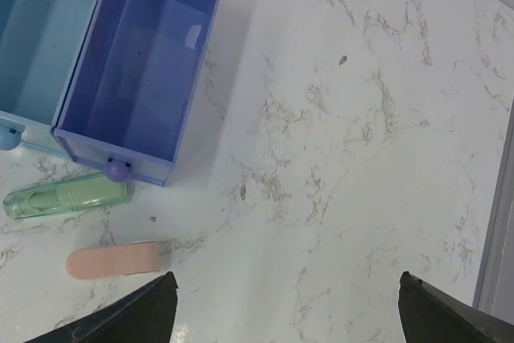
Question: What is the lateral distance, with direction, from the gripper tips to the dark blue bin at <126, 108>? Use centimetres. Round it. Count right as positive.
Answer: -13

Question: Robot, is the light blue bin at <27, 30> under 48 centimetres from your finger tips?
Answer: Yes.

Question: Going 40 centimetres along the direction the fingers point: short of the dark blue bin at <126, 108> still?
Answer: No.

